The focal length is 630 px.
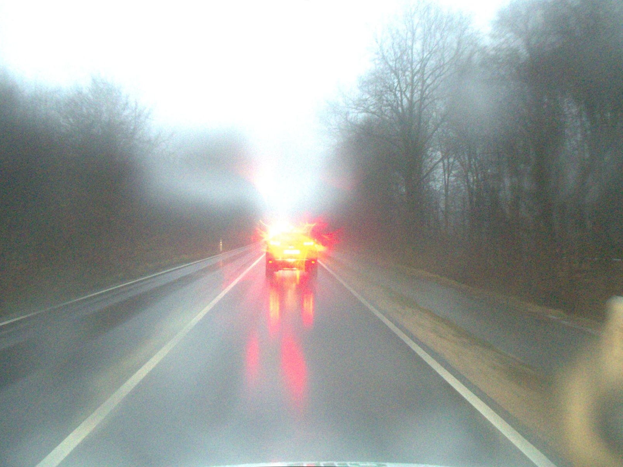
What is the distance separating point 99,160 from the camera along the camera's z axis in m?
40.4

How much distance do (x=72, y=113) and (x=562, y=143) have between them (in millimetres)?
26979

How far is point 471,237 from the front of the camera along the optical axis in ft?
94.4

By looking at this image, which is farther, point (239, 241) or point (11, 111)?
point (11, 111)

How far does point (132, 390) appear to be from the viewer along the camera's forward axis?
6125 millimetres

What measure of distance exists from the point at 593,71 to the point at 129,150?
31.5 meters

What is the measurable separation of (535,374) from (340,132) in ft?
114

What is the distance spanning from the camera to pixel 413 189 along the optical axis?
44041 mm

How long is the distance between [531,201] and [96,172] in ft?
86.2

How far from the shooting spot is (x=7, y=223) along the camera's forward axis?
76.2ft

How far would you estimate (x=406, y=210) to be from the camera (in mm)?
44442

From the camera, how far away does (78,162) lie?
120 ft

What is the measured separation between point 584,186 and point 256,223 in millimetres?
10119

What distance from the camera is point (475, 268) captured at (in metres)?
29.2

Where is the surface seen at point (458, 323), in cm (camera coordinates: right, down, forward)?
(266, 155, 1146)

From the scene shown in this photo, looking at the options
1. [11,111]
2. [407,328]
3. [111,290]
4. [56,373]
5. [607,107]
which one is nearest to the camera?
[56,373]

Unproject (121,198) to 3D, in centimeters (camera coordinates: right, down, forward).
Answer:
(-1288, -227, 4246)

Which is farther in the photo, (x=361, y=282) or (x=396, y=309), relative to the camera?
(x=361, y=282)

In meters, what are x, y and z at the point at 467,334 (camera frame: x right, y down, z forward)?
(2.49, 1.54, 10.12)

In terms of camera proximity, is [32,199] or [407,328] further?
[32,199]

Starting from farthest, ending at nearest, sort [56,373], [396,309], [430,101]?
1. [430,101]
2. [396,309]
3. [56,373]

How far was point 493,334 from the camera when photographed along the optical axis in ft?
32.7

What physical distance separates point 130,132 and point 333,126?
13201mm
